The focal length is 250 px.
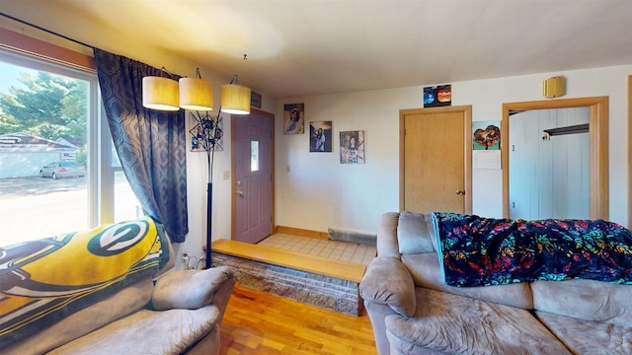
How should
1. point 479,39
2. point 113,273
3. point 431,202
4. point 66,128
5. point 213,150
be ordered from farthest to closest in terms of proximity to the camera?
point 431,202
point 213,150
point 479,39
point 66,128
point 113,273

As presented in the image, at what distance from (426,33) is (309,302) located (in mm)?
2430

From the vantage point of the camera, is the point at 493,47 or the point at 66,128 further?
the point at 493,47

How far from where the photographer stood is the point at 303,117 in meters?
3.90

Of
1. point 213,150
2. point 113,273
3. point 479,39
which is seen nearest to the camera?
point 113,273

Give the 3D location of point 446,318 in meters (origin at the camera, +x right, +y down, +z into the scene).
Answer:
(0.71, 0.76, 1.34)

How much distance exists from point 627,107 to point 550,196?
1.58m

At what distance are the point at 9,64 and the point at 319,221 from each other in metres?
3.37

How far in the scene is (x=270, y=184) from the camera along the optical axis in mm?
3963

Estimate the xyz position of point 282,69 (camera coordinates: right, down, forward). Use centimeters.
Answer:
(-36, -119, 270)

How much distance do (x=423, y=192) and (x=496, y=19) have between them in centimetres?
211

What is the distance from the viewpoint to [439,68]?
266 centimetres

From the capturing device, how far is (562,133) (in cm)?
357

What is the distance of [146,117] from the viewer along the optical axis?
6.49 ft

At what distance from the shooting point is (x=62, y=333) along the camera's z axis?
3.90ft

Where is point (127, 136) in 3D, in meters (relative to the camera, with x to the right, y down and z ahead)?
(-1.38, -0.30, 1.81)

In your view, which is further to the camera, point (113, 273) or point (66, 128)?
point (66, 128)

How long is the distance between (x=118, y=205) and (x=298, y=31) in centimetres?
198

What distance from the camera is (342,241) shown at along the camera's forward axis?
147 inches

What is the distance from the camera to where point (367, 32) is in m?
1.88

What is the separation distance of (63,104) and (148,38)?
0.80 meters

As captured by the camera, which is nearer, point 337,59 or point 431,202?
point 337,59

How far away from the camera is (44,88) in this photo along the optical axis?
1.57 meters
